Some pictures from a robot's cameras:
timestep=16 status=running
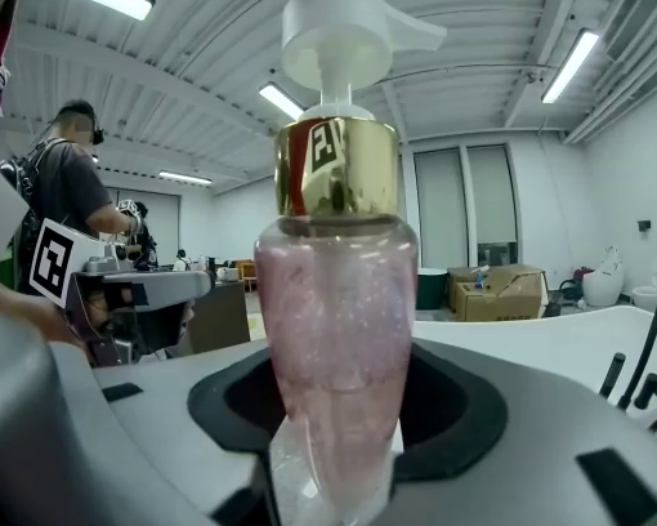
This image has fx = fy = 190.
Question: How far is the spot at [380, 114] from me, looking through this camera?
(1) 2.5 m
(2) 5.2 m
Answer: (1) 2.5 m

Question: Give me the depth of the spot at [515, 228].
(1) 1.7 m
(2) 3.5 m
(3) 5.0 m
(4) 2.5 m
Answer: (4) 2.5 m

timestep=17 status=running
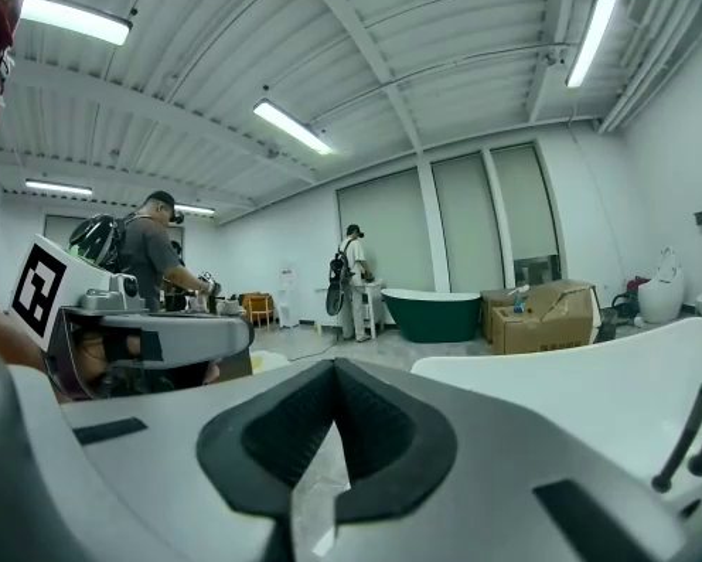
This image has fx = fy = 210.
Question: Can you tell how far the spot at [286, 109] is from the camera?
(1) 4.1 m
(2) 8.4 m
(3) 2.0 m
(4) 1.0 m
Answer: (3) 2.0 m

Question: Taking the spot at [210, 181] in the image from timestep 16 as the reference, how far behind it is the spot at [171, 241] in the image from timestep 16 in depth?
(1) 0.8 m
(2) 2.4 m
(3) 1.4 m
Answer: (1) 0.8 m

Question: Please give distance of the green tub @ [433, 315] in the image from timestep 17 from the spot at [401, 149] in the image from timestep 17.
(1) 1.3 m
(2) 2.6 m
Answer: (2) 2.6 m

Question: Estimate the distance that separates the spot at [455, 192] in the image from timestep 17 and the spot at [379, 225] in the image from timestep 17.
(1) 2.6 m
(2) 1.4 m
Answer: (2) 1.4 m

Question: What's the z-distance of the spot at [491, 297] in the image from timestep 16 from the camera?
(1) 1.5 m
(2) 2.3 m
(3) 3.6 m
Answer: (1) 1.5 m

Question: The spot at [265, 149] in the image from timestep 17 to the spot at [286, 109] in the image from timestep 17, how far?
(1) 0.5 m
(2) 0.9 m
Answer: (2) 0.9 m

